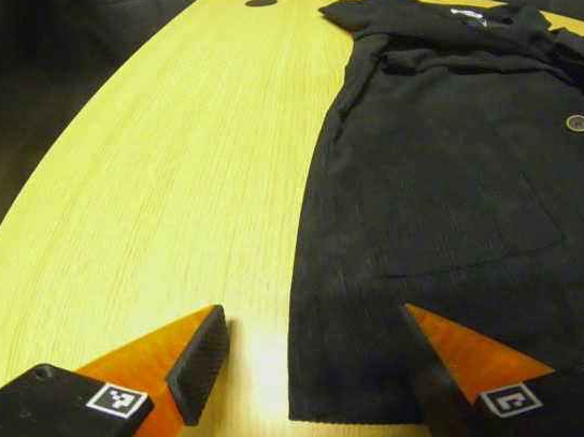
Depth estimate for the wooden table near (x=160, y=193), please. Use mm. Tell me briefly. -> The wooden table near (x=160, y=193) lies at roughly 213 millimeters from the camera.
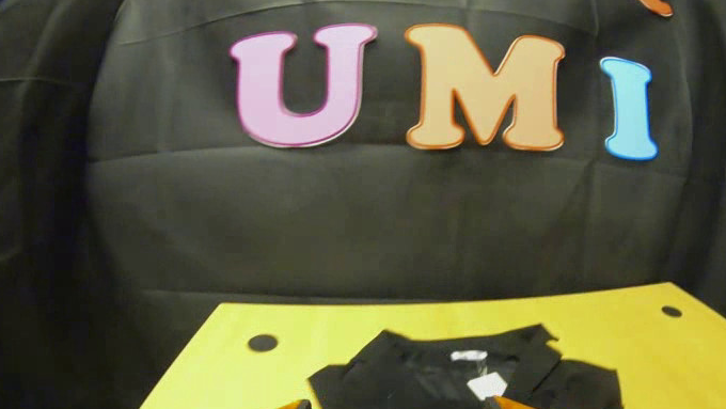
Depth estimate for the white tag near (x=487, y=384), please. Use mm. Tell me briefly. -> The white tag near (x=487, y=384) lies at roughly 364 millimeters from the camera.
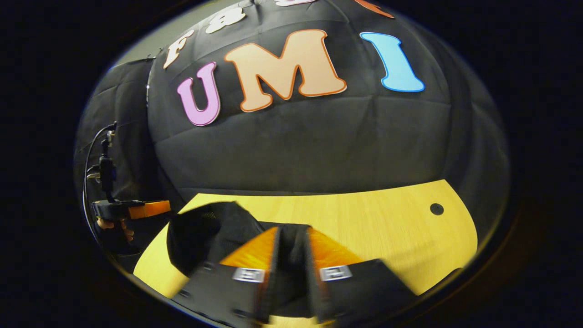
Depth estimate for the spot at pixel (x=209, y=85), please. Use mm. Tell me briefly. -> The spot at pixel (x=209, y=85) lies at roughly 421 millimeters from the camera.
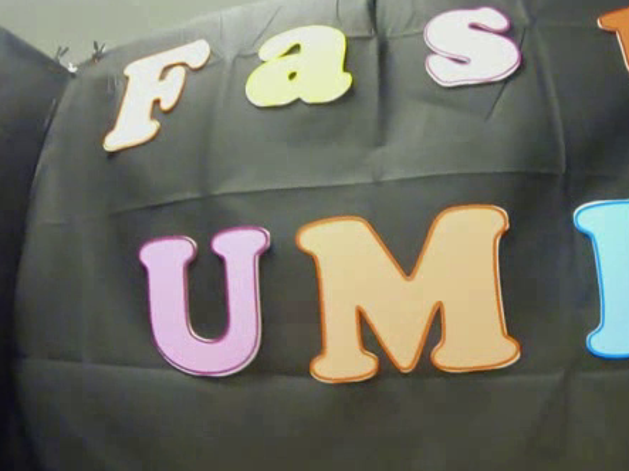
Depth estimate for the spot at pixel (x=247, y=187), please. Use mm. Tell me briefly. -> The spot at pixel (x=247, y=187) lies at roughly 863 millimeters from the camera.
